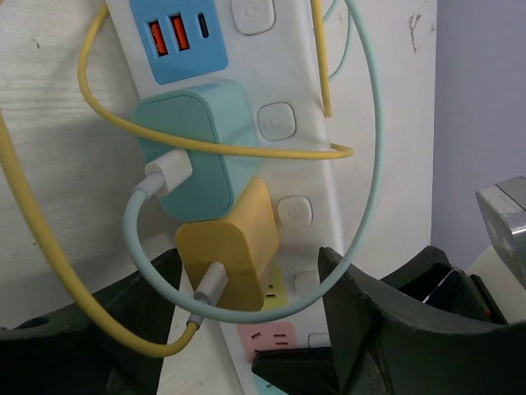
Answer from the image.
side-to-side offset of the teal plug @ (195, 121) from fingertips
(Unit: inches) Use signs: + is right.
-0.6

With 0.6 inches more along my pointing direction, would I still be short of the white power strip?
Yes.

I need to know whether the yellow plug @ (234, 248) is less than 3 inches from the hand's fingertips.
Yes.

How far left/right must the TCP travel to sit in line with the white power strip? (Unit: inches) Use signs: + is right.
0.6

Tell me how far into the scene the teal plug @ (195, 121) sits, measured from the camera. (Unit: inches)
3.9

